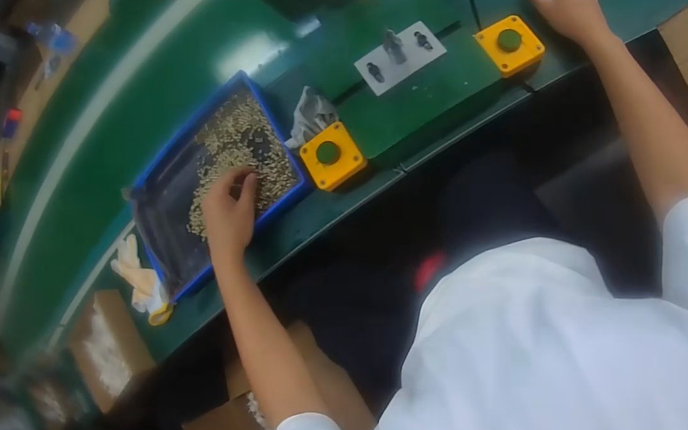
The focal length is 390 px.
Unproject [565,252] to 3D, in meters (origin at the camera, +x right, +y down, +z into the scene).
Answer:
(0.310, 0.049, 0.486)

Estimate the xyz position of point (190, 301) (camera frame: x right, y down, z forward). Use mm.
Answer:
(-272, 138, 628)

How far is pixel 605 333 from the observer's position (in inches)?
8.64

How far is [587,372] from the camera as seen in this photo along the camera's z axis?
0.644 ft

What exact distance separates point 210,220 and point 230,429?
0.669 meters

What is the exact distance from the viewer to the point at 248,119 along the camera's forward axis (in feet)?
1.961

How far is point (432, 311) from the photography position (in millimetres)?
504

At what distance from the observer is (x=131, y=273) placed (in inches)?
25.94

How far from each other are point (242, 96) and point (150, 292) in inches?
14.74

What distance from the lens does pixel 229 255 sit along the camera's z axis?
0.501 m

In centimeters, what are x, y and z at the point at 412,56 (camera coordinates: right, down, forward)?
(7.3, -19.4, 44.2)

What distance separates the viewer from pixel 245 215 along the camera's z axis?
517mm

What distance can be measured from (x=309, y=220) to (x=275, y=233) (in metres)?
0.054

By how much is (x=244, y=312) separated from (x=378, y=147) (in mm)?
264

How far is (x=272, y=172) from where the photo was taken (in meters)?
0.565

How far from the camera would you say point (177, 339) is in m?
0.641
